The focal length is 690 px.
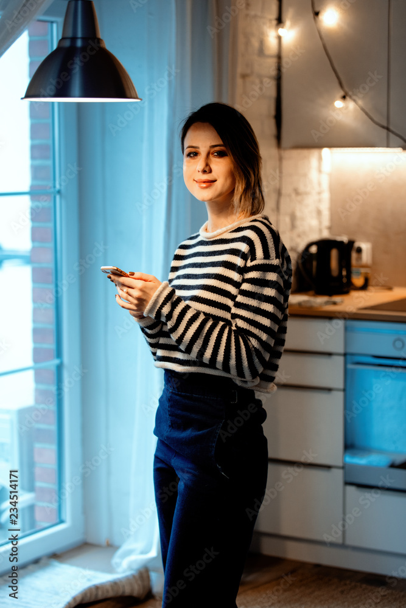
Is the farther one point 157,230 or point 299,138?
point 299,138

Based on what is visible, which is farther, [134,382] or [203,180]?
[134,382]

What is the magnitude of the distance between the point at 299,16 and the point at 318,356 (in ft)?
4.81

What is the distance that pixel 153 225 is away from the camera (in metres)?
2.35

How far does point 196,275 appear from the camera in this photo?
62.9 inches

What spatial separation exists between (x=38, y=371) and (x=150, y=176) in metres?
0.84

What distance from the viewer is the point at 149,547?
2.42 metres

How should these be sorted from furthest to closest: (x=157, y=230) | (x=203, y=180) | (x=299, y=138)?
(x=299, y=138), (x=157, y=230), (x=203, y=180)

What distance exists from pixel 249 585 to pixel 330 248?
143cm

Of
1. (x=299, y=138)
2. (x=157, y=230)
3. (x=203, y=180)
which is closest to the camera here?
(x=203, y=180)

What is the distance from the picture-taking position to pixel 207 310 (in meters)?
1.54

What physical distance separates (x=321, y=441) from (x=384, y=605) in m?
0.60

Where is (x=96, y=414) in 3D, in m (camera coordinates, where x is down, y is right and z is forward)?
(0.43, -0.42, 2.67)

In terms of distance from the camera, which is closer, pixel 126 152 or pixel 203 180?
pixel 203 180

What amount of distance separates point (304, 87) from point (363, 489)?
5.54 feet

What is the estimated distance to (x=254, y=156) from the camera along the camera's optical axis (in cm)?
161

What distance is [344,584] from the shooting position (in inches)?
98.3

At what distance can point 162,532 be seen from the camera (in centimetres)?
167

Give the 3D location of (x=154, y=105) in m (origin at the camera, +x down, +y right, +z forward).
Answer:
(-0.67, -0.16, 2.32)

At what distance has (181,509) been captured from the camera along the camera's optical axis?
1514 millimetres

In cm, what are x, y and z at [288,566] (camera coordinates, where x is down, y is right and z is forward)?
(101, 33, 264)

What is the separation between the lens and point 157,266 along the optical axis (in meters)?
2.33

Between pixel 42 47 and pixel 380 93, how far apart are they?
4.49 feet
